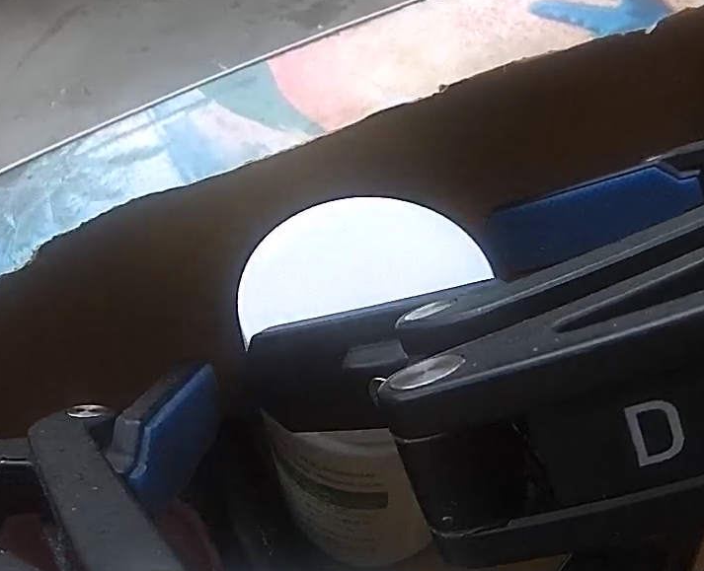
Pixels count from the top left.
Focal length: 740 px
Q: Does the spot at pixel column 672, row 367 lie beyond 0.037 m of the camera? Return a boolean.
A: True
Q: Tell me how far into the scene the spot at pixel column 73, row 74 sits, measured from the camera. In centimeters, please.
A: Roughly 110 cm.
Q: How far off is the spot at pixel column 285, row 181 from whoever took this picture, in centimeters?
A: Roughly 16 cm.
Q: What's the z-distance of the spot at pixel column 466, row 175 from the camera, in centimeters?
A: Roughly 18 cm.
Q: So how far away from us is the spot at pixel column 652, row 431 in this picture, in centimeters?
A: Roughly 7 cm.
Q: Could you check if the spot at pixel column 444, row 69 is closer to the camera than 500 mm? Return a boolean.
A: True
